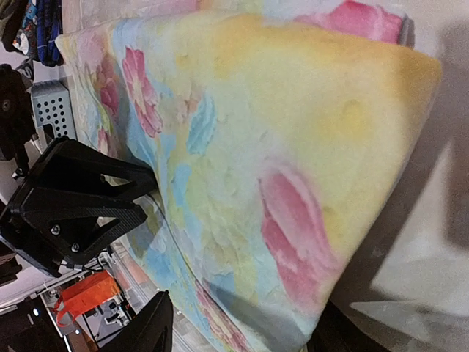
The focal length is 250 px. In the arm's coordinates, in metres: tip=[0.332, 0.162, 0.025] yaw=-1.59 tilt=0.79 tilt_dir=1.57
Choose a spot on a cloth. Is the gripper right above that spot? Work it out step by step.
Cloth: at (275, 128)
Spot straight below the gripper: (238, 304)
Gap right in the picture ≈ 0.012 m
Gap up in the picture ≈ 0.074 m
Picture right, in the arm's axes = (cos(yaw), sin(yaw)) = (cos(-1.59), sin(-1.59)) = (-0.019, -1.000)
Picture up, in the arm's axes = (-sin(yaw), cos(yaw)) = (1.000, -0.019)
Move = gap right × picture right + gap up × picture up = 0.012 × (-0.019, -1.000) + 0.074 × (1.000, -0.019) = (0.074, -0.013) m
Target = tip + move = (0.332, 0.162) + (0.074, -0.013) = (0.406, 0.149) m
Distance to move = √(0.074² + (-0.013)²) = 0.075 m
Lined up (within 0.02 m)? 0.075 ≥ 0.02, so no
